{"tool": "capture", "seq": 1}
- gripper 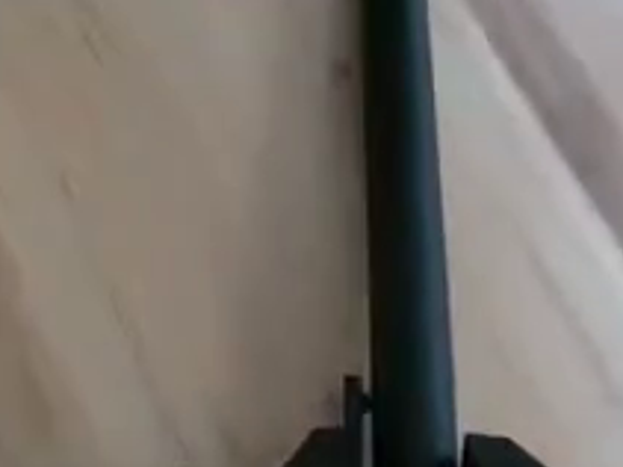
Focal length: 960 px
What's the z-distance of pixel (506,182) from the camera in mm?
Roughly 148 mm.
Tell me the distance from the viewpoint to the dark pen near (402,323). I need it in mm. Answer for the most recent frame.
Roughly 118 mm.
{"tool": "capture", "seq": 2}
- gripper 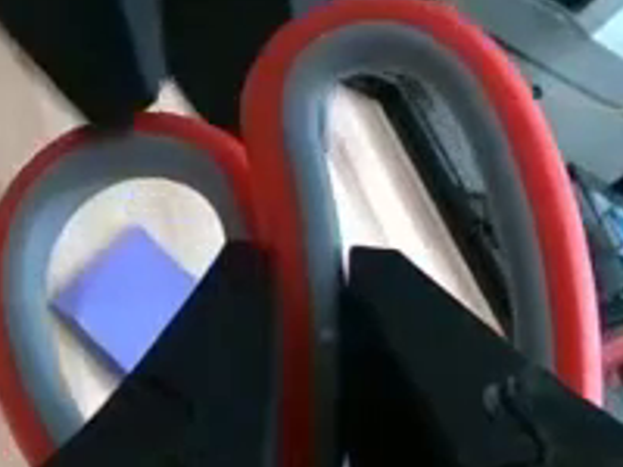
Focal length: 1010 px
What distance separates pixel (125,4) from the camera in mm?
Roughly 123 mm.
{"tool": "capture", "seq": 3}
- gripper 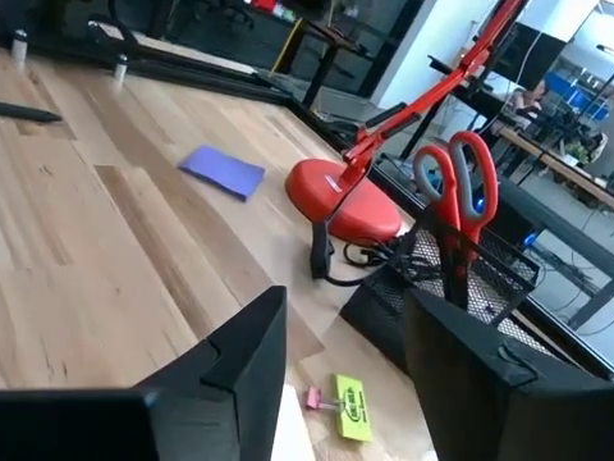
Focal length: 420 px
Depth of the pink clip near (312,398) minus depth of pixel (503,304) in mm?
Roughly -123 mm.
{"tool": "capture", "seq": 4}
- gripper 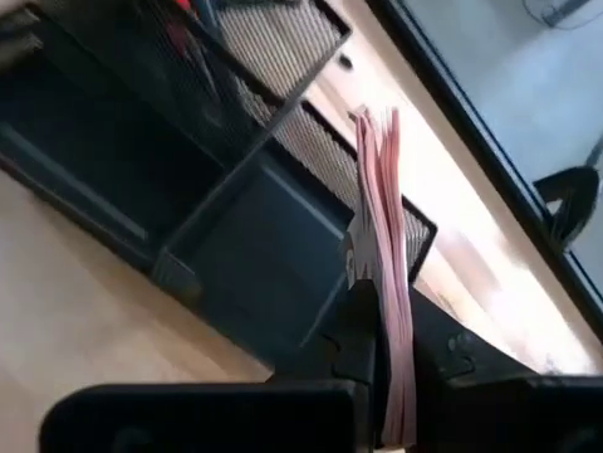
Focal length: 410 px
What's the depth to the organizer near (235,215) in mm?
Roughly 227 mm.
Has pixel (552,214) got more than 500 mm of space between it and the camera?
No.
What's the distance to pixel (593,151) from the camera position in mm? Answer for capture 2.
Roughly 4223 mm.
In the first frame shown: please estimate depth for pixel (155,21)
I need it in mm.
Roughly 137 mm.
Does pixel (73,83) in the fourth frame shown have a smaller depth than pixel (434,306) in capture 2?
No.
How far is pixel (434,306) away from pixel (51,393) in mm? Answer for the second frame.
Roughly 52 mm.
